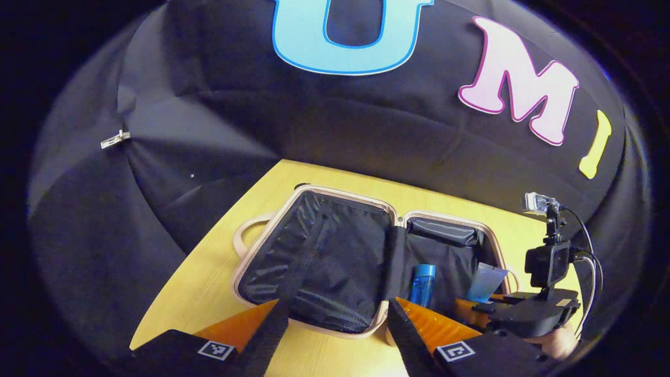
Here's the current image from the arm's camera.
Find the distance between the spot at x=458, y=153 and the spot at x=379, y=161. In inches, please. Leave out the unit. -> 7.9
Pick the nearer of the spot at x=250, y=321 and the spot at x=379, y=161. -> spot at x=250, y=321
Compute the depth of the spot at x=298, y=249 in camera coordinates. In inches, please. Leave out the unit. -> 14.0
